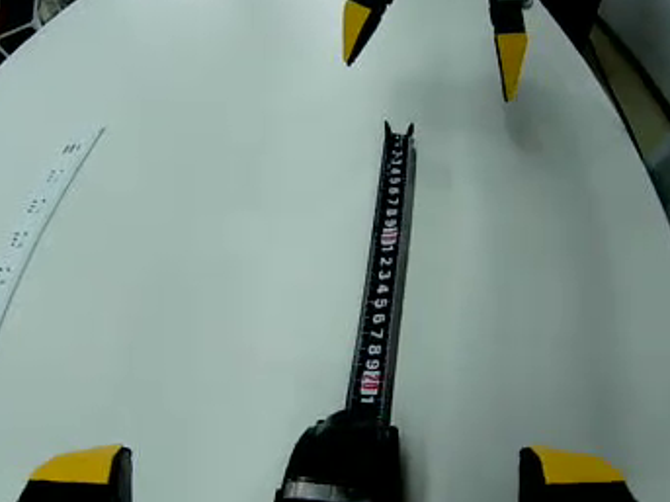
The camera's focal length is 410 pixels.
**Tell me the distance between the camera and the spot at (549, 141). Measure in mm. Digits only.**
331

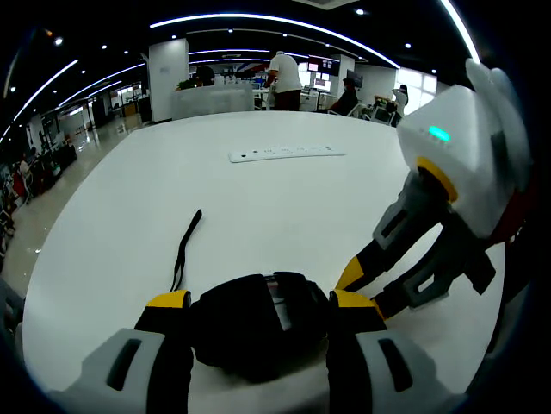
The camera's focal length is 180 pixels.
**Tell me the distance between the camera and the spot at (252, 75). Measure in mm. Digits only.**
4542

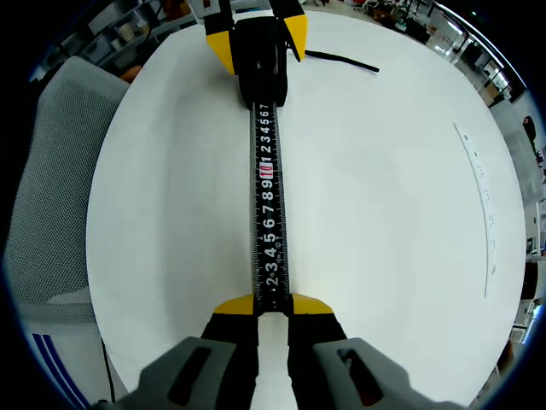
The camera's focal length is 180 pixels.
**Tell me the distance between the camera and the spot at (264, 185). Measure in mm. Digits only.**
130

